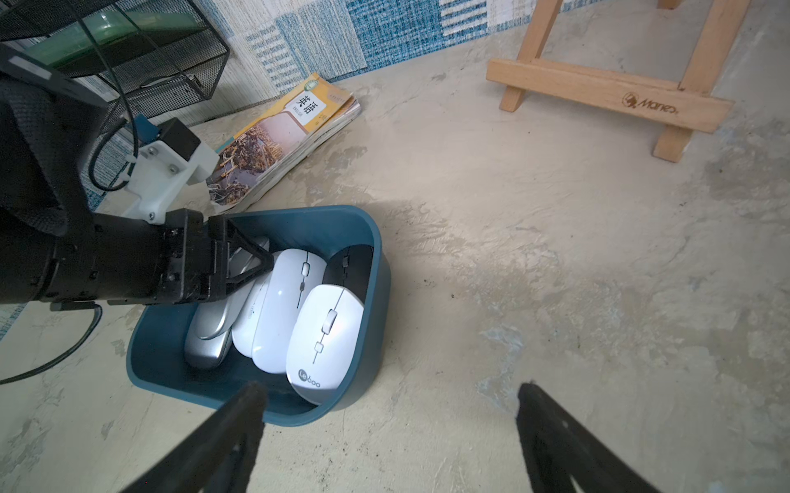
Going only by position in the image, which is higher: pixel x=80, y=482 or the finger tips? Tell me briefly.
In the image, the finger tips appear higher than pixel x=80, y=482.
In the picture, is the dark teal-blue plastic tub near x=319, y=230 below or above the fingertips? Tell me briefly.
In the picture, the dark teal-blue plastic tub near x=319, y=230 is above the fingertips.
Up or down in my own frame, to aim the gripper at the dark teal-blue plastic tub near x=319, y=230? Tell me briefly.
It's down.
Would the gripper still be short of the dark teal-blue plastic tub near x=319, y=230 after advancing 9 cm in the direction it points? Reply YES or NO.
YES
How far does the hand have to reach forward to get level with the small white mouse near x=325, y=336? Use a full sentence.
In the pointing direction, the distance still to close between the jaws and the small white mouse near x=325, y=336 is 9.5 cm.
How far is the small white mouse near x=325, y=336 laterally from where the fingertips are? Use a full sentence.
For the fingers to line up with the small white mouse near x=325, y=336, the hand should shift 5.0 cm to the left.
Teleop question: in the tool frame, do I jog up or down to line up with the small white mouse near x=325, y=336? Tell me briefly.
You'd move down.
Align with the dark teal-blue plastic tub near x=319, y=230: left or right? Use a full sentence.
Measured against the claw, the dark teal-blue plastic tub near x=319, y=230 lies left.
